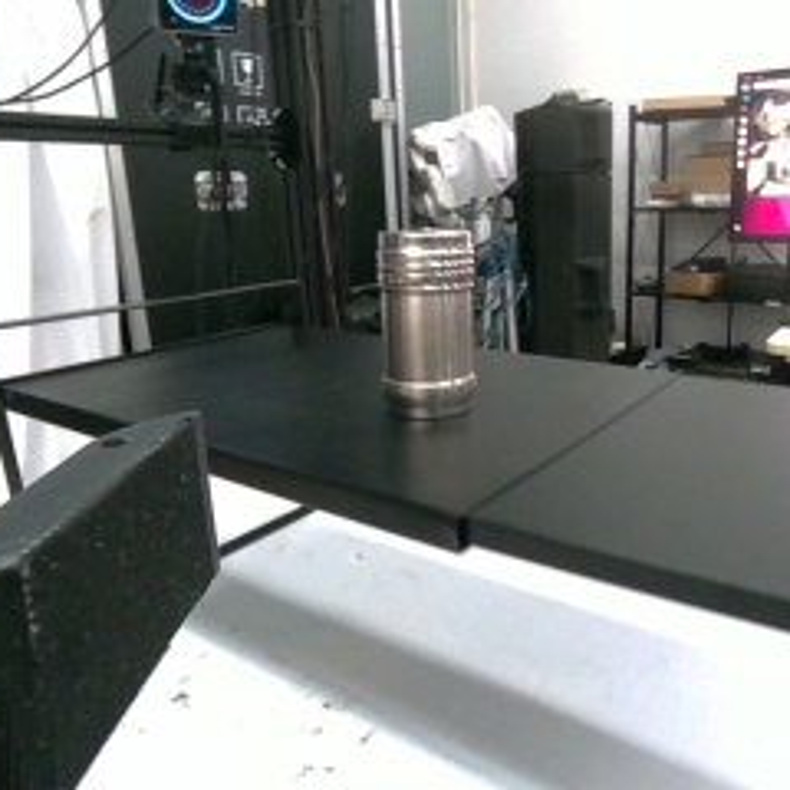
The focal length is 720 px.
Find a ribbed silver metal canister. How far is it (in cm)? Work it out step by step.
Pixel: (422, 255)
Edge pixels: (425, 231), (430, 415)
Apparent span = √((430 − 425)² + (415 − 231)²) = 184 px
True span ≈ 7.7 cm
Depth = focal length × true span / apparent span = 720 × 7.7 / 184 = 30.1 cm
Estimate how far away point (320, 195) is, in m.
1.411
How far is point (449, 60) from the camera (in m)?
3.200
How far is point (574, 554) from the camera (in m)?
0.200
